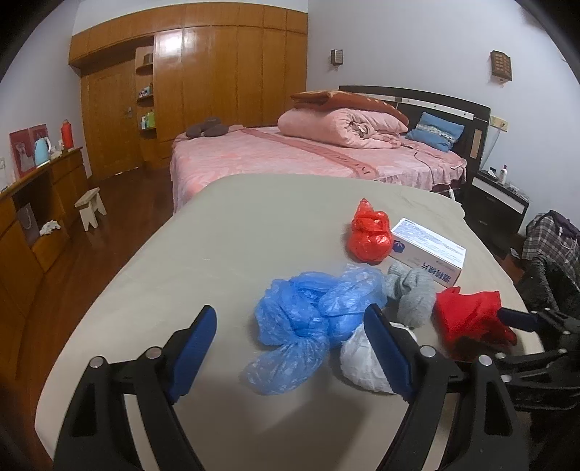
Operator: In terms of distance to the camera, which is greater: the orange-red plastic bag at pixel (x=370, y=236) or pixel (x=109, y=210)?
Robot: Pixel (x=109, y=210).
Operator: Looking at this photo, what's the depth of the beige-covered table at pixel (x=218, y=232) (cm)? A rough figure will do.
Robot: 29 cm.
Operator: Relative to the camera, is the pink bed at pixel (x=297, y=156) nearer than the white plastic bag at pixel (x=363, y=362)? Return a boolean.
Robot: False
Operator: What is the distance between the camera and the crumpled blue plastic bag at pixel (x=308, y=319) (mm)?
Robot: 150 mm.
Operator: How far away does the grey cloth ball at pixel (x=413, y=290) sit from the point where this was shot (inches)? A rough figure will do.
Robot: 6 in.
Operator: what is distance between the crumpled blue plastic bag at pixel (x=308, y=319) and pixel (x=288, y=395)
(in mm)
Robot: 58 mm.
